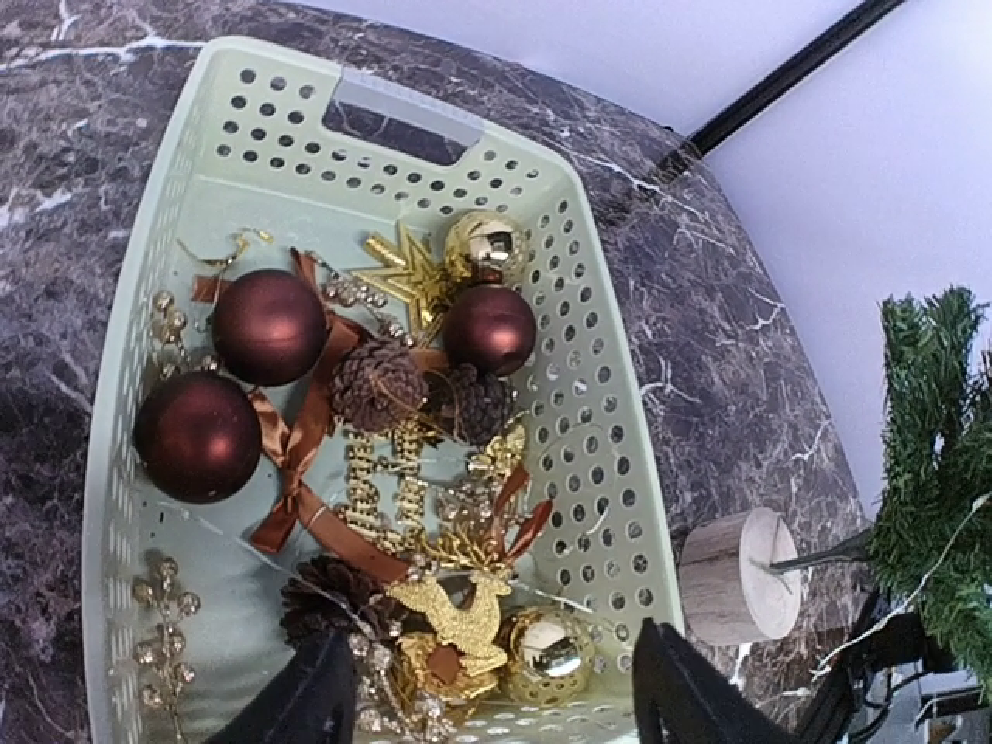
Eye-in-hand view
Operator: Give the fingertip-relative position of the gold star at 406,267, gripper frame. I need it in meters. Number only. Count right and up and forward as positive.
Robot: (-0.046, +0.024, +0.224)
Operator: In this picture, the gold reindeer at 454,614 is left of the gripper or right?
Robot: left
Operator: Please estimate the fingertips' distance from the gold ball at 551,653. I need it in meters. Number only.
Robot: 0.133
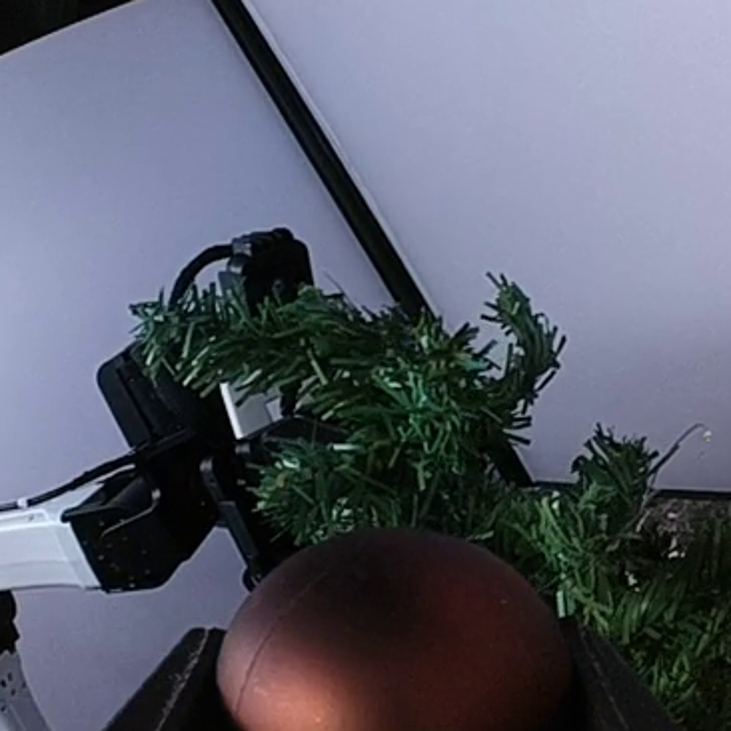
Operator: Give the fingertip-relative position of the dark red ball at 398,654, gripper frame. I need it in meters. Number only. Count right and up and forward as positive.
Robot: (+0.001, +0.021, -0.014)
